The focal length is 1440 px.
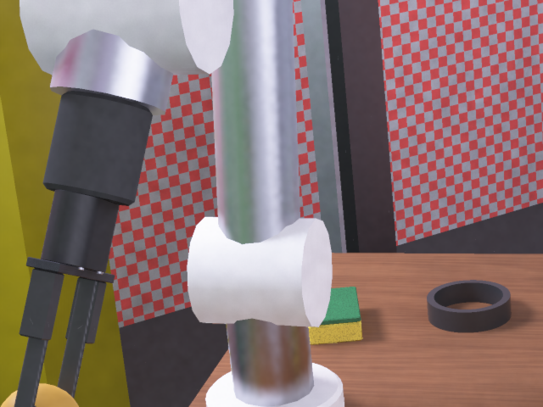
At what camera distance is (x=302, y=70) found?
4.076 metres

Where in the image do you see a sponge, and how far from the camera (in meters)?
[339, 319], 1.551 meters

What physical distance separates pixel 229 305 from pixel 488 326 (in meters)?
0.360

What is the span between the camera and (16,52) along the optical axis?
8.924 feet

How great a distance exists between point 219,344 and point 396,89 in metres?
0.975

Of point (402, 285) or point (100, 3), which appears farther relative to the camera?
point (402, 285)

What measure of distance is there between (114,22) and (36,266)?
0.161 meters

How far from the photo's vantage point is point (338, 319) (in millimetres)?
1551

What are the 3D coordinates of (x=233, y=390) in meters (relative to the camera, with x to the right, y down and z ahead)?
(-0.037, 0.181, 1.395)

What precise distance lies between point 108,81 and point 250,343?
1.593ft

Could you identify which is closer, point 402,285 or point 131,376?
point 402,285

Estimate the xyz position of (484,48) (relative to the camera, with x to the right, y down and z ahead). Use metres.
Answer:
(0.645, -0.470, 4.364)

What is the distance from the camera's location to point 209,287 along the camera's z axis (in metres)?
1.318

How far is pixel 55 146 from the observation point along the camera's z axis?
0.926 metres

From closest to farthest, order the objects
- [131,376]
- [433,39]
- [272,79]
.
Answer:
[272,79]
[131,376]
[433,39]

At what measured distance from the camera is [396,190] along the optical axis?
4.334m

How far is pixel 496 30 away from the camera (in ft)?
14.341

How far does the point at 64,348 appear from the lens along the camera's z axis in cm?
292.0
